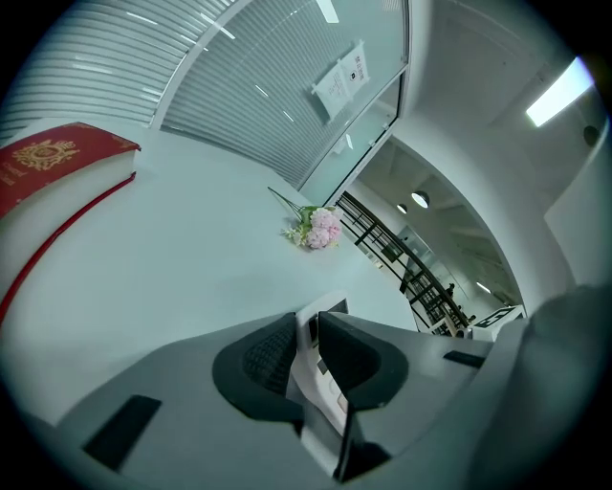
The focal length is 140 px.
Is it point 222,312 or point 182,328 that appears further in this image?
point 222,312

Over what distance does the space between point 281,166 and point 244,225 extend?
0.88 meters

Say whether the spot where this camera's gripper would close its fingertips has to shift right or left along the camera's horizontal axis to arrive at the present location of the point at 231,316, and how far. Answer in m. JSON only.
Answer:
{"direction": "left", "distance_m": 0.076}

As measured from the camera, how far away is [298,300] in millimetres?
185

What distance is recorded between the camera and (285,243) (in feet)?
0.91

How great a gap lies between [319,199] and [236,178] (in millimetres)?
1727

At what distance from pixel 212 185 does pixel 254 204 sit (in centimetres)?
10.2

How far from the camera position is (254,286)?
0.16 m

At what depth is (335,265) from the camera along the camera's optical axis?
13.48 inches

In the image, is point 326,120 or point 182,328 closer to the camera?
point 182,328

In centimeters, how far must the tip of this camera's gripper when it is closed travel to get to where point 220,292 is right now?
9.4

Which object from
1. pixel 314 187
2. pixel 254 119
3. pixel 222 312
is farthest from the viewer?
pixel 314 187

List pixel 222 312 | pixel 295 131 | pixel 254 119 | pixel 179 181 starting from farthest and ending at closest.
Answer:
1. pixel 295 131
2. pixel 254 119
3. pixel 179 181
4. pixel 222 312

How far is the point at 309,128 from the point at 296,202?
2.165 ft

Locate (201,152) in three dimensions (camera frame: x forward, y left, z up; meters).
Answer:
(0.358, 0.334, 0.299)

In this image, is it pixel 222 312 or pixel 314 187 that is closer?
pixel 222 312

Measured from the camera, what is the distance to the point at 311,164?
115.5cm

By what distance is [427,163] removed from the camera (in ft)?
5.20

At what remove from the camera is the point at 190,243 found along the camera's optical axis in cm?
14.1

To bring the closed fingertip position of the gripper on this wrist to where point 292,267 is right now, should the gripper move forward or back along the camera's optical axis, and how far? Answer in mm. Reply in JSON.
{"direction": "forward", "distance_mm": 122}

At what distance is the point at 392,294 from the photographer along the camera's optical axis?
474 millimetres

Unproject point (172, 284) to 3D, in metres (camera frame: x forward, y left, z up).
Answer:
(0.099, 0.117, -0.035)

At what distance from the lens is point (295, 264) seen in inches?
9.60

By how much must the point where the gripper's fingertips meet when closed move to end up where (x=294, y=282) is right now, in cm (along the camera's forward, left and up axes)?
(9.8, 2.5, -0.1)

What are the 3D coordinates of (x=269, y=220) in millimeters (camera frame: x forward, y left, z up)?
(304, 78, 54)

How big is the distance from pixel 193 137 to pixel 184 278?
0.65 metres

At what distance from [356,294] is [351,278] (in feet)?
0.18
